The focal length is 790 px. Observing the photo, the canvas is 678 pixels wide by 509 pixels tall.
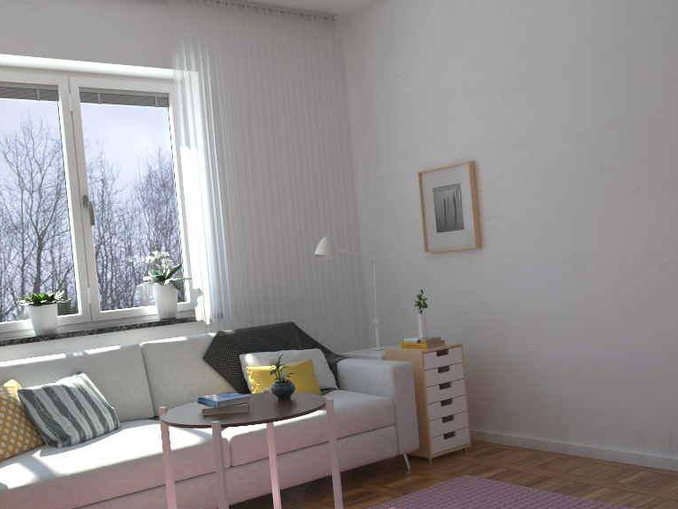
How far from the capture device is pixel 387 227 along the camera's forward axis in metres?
5.47

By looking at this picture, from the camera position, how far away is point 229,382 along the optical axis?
443 cm

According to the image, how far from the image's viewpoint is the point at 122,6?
4651 mm

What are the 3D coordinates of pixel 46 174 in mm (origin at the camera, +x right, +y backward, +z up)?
(-1695, -4543, 463)

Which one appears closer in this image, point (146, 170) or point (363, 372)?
point (363, 372)

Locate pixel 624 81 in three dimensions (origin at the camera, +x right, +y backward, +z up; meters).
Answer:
(1.44, -4.09, 0.87)

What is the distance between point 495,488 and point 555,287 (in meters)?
1.21

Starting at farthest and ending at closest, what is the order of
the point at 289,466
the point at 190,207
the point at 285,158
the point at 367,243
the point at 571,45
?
the point at 367,243
the point at 285,158
the point at 190,207
the point at 571,45
the point at 289,466

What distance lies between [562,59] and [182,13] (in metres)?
2.24

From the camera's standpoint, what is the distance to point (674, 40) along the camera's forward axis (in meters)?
3.88

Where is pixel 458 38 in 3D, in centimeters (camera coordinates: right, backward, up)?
(73, -489, 131)

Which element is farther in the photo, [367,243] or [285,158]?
[367,243]

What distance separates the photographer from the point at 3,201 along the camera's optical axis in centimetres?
437

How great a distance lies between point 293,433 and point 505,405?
61.0 inches

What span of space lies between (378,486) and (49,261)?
7.40 feet

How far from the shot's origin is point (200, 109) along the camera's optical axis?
486cm

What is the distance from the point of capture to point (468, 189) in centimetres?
484

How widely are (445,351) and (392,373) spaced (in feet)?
1.95

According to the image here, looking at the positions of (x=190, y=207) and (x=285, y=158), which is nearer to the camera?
(x=190, y=207)

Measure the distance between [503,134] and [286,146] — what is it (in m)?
1.42

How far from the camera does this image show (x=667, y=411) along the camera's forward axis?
400 cm

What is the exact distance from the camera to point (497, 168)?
4727mm

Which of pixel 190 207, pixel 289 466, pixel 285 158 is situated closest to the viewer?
pixel 289 466
